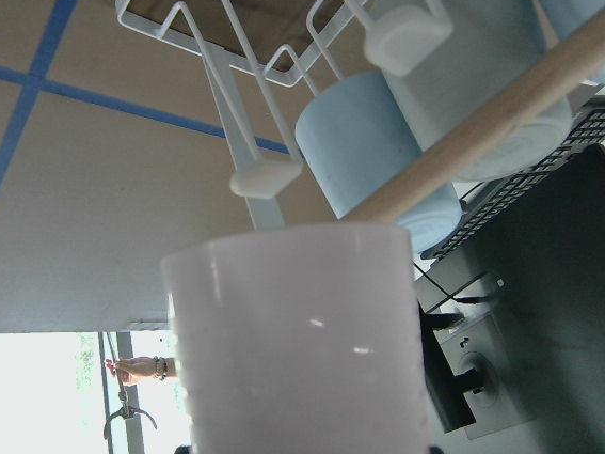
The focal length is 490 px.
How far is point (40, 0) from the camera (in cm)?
26.5
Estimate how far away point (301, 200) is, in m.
0.51
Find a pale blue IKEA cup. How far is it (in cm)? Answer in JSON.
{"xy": [354, 138], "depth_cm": 25.0}
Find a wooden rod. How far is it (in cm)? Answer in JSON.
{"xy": [577, 56], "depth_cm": 14.0}
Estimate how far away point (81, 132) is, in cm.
35.3
